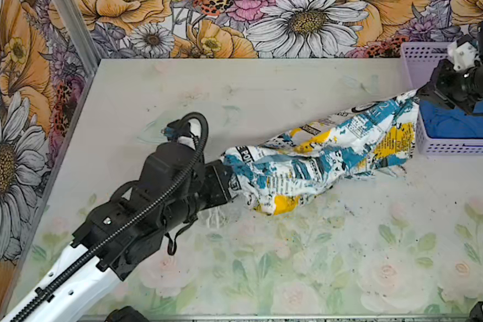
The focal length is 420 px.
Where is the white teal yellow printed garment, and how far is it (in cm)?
(278, 173), 76.8 cm
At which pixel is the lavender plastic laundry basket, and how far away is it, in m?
(422, 59), 1.207 m
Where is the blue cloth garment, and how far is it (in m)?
(445, 120), 1.054 m
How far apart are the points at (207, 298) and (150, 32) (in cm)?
72.8
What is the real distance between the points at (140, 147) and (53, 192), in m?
0.216
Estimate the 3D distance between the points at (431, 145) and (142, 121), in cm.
73.2
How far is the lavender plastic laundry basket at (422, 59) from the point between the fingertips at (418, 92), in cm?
39.5
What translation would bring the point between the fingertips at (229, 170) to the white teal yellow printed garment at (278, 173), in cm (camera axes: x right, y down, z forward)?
8.7, 1.1, 2.7
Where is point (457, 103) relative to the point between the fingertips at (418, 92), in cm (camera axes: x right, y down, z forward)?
3.8, 2.2, -9.5
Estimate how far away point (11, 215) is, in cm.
89.3
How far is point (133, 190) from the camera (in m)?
0.539
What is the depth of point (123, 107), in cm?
113.3
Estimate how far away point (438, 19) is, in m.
1.166
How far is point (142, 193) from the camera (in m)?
0.532
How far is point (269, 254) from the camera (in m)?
0.879
